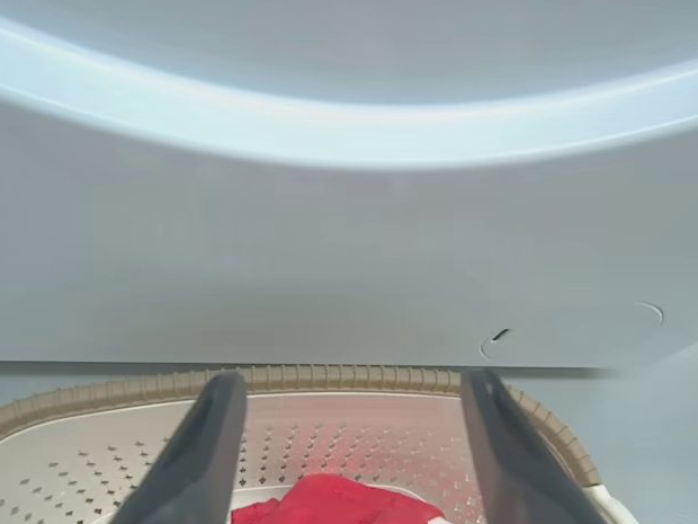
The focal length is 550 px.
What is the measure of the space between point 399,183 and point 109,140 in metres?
0.093

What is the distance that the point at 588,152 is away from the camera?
18.4 cm

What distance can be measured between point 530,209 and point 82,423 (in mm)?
191

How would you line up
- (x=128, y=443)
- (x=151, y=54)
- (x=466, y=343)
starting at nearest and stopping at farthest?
(x=151, y=54) → (x=128, y=443) → (x=466, y=343)

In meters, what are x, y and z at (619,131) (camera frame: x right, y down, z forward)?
(0.088, -0.042, 0.180)

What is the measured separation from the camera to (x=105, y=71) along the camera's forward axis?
6.36 inches

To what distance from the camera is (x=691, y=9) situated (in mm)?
160

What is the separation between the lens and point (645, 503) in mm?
369

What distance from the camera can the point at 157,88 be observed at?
167 millimetres

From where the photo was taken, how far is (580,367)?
16.30 inches

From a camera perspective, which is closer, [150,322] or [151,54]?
[151,54]

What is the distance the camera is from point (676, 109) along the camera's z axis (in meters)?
0.176

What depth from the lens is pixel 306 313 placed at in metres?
0.283

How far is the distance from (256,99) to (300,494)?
189mm

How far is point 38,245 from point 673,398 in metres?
0.440

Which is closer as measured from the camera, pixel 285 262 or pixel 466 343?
pixel 285 262

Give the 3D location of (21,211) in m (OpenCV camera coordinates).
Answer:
(-0.114, -0.017, 0.192)

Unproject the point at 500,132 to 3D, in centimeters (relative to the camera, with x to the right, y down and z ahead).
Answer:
(5.1, -4.2, 18.4)

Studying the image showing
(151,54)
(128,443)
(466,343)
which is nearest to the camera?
(151,54)

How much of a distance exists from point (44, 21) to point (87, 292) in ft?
0.423

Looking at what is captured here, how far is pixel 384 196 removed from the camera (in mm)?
199

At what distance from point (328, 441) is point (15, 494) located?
13.5cm

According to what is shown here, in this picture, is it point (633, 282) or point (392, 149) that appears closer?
point (392, 149)
